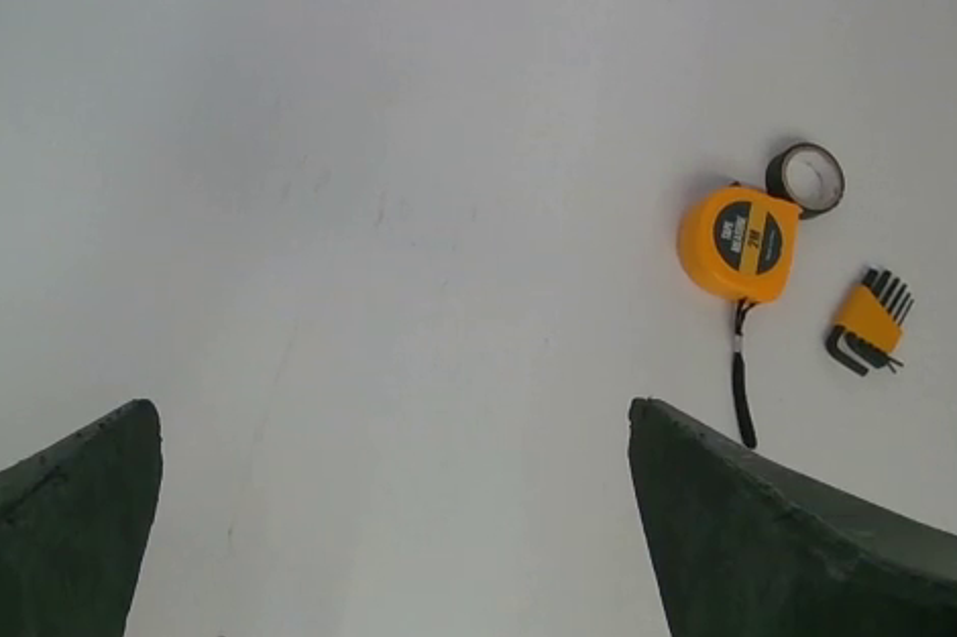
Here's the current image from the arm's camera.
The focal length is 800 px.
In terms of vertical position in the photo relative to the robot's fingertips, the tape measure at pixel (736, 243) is further up.
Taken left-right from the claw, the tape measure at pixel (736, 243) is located 0.18 metres to the right.
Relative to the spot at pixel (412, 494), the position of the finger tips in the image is higher.
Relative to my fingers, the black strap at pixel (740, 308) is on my right.
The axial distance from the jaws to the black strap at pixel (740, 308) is 0.19 metres.
